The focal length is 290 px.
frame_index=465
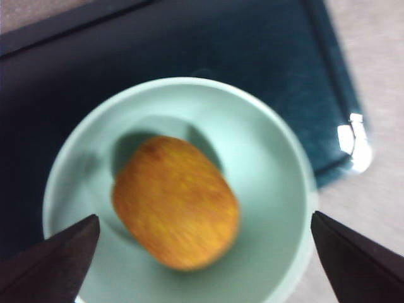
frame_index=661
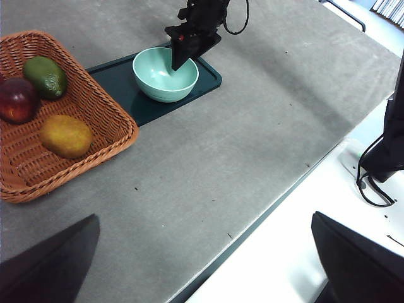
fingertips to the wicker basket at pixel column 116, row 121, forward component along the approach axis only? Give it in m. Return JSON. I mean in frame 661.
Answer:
{"result_m": 0.323}
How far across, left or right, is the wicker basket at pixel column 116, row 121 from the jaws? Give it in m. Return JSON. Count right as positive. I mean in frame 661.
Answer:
{"right_m": -0.138}
